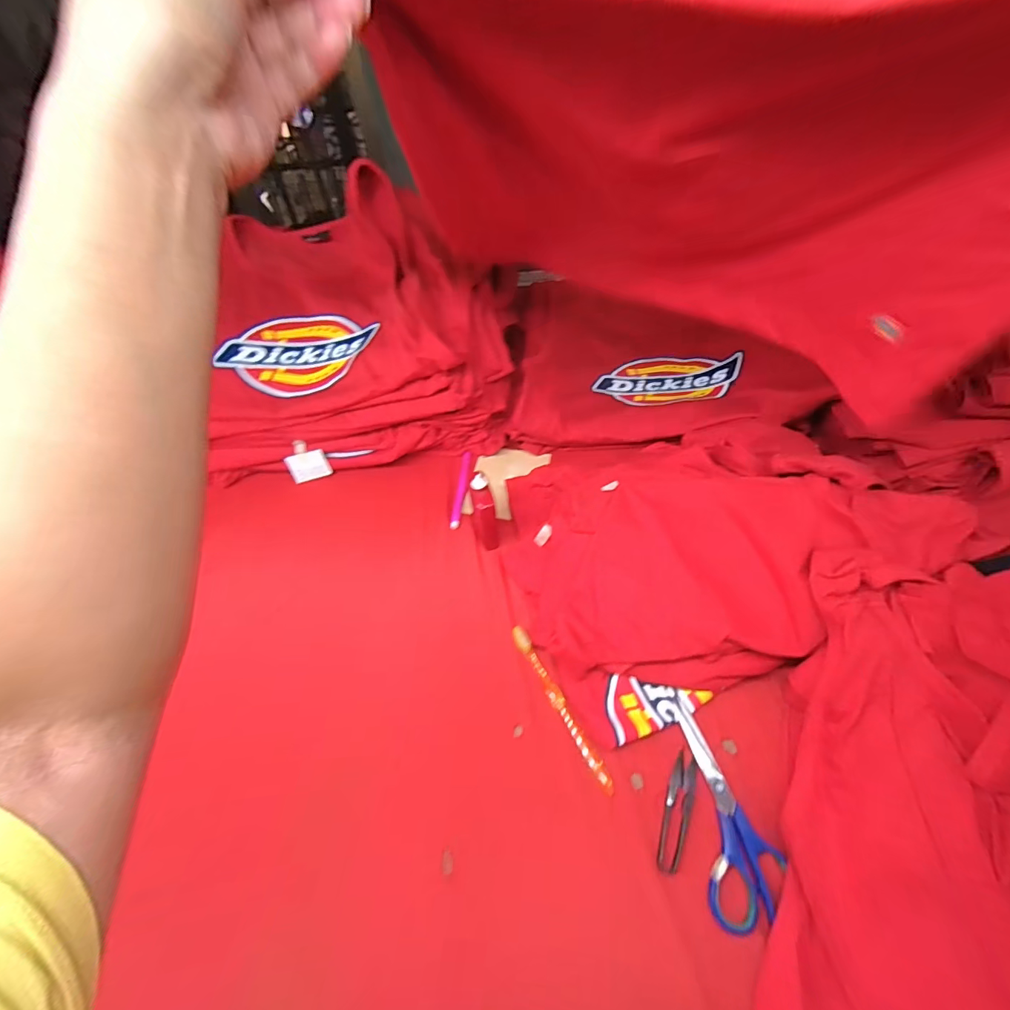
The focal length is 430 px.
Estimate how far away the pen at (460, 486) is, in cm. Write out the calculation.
Edges: (469, 452), (452, 529)
True size parallel to the image plane ≈ 11.2 cm
Apparent size = √((469 - 452)² + (529 - 452)²) = 79 px
Distance = focal length × true size / apparent size = 430 × 11.2 / 79 = 61.0 cm
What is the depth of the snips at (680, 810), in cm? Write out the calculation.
Edges: (686, 749), (667, 875)
True size parallel to the image plane ≈ 11.6 cm
Apparent size = √((686 - 667)² + (875 - 749)²) = 127 px
Distance = focal length × true size / apparent size = 430 × 11.6 / 127 = 39.3 cm
